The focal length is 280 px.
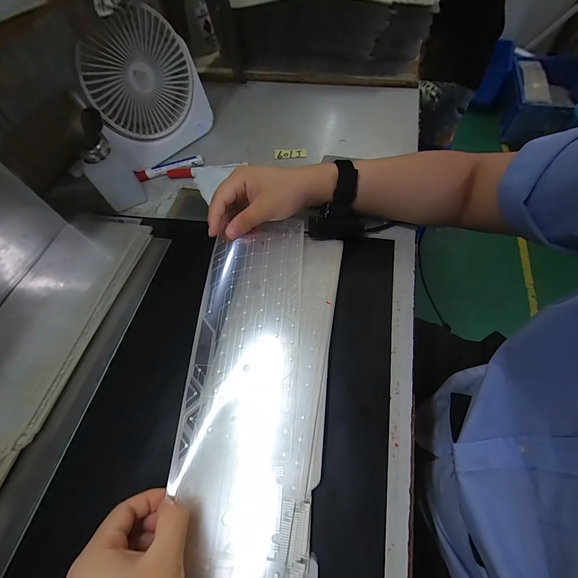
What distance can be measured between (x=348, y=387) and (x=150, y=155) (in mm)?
495

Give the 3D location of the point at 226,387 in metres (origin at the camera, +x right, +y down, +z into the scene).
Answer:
(-0.064, 0.100, 0.288)

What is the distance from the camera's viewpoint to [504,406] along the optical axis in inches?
12.20

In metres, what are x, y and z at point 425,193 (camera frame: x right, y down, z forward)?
(0.176, -0.123, 0.353)

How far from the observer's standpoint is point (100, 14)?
0.281 metres

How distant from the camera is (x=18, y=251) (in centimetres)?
38.1

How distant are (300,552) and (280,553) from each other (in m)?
0.018

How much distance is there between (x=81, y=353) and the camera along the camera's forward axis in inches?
13.16

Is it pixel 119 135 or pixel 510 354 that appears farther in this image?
pixel 119 135

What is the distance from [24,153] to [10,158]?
2.2cm

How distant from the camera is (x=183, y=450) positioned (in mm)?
266

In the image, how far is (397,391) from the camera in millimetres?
293

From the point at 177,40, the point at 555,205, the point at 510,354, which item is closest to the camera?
the point at 555,205

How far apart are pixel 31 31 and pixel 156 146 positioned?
0.862ft

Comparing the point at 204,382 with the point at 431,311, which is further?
the point at 431,311

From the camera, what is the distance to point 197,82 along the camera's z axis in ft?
1.541

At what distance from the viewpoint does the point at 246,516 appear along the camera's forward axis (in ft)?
0.780

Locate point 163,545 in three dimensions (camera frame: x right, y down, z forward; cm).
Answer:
(-9.1, 18.7, 20.7)

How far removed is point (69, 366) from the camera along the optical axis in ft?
1.066

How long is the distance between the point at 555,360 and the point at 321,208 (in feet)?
0.951

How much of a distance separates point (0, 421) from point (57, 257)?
21.3 centimetres

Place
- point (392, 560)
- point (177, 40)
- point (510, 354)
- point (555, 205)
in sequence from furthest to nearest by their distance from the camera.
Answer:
point (177, 40), point (510, 354), point (555, 205), point (392, 560)

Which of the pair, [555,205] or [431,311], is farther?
[431,311]
